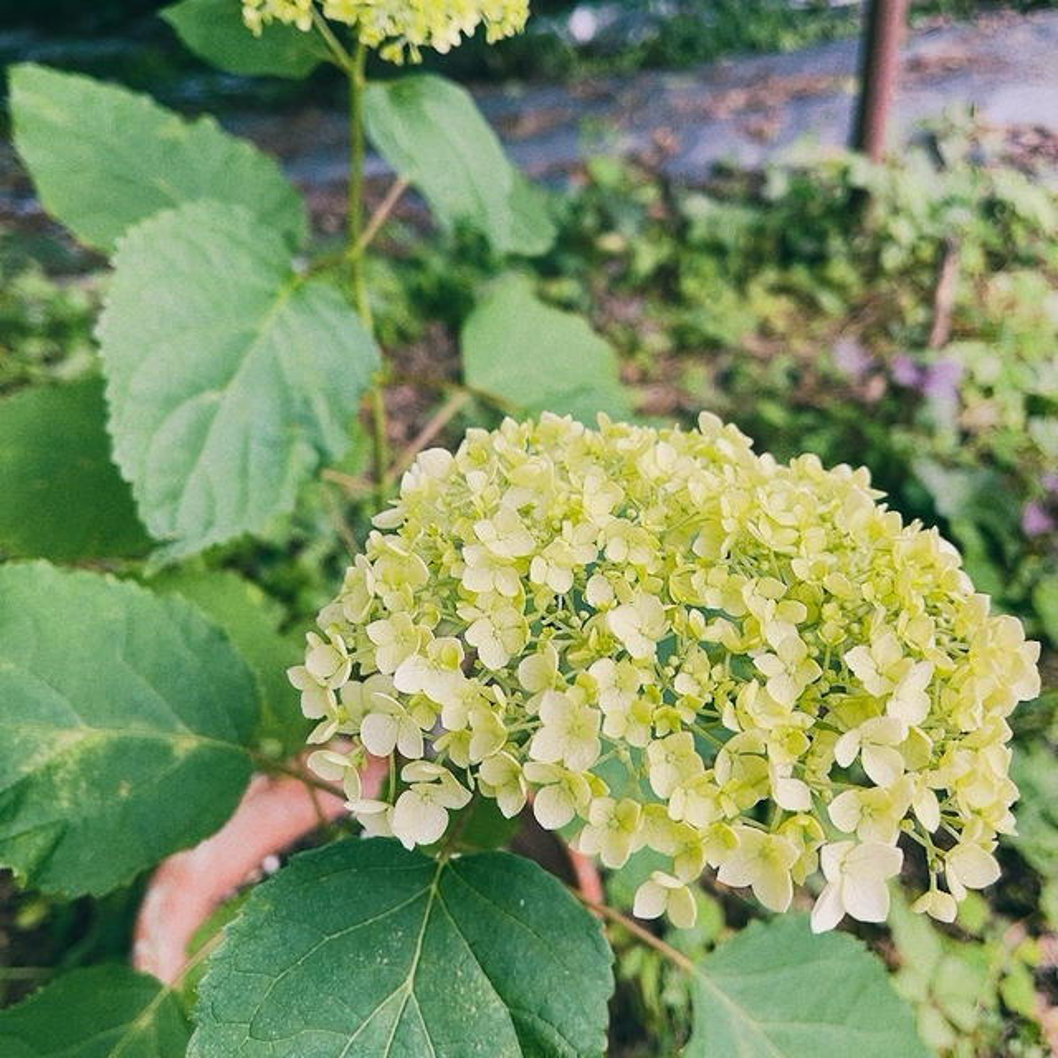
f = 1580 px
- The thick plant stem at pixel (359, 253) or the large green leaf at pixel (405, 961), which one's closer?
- The large green leaf
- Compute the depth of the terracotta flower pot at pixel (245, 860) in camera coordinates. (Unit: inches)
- 25.2 in
